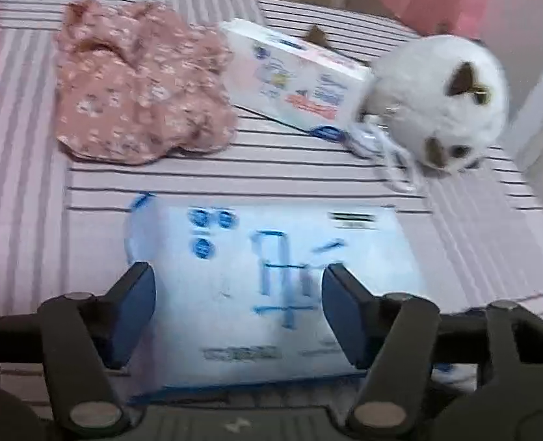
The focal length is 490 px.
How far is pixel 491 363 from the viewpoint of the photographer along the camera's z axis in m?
0.075

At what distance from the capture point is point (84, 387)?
68 millimetres

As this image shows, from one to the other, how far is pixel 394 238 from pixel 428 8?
0.777m

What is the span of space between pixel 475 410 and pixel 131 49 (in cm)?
20.4

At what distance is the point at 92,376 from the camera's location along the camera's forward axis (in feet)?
0.236

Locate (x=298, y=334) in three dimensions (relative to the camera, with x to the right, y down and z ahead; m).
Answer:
(0.010, 0.039, 0.162)

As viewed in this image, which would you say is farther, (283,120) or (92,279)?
(283,120)

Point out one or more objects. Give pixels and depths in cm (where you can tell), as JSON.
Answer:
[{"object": "looped cord", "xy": [391, 162]}, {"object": "crumpled floral cloth", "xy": [138, 83], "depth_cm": 20.0}, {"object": "blue-and-white tissue pack", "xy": [267, 287], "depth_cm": 16.1}, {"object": "striped bed", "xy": [22, 215], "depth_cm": 17.8}, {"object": "white plush cat", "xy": [444, 97], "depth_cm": 22.5}]

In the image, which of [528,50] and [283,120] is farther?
[528,50]

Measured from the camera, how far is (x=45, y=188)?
0.190 meters

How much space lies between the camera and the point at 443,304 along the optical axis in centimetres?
21.6

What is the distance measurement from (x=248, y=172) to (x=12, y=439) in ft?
0.615

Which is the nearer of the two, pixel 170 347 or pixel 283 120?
pixel 170 347

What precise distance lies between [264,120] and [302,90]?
0.091 feet

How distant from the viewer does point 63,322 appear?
0.090 meters

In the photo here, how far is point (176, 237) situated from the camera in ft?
0.501

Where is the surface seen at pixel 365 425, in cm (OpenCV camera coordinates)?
(1.3, 2.8, 6.1)

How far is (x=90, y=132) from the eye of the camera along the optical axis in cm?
19.4
